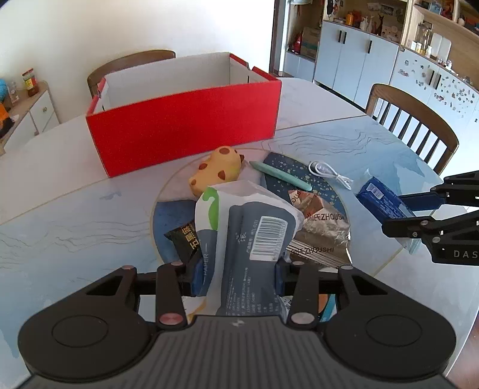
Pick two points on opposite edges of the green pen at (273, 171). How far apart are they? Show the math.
Physical size: about 9.9 cm
Opposite edges: (249, 161), (312, 188)
Apparent size = sqrt((312 - 249)^2 + (188 - 161)^2) = 69 px
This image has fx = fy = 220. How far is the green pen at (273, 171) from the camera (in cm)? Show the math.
Depth = focal length * physical size / apparent size = 220 * 9.9 / 69 = 31.6 cm
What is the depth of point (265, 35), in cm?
107.4
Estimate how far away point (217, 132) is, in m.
0.325
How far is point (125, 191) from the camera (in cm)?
28.7
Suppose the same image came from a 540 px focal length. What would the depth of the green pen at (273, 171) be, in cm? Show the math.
Depth = focal length * physical size / apparent size = 540 * 9.9 / 69 = 77.5 cm
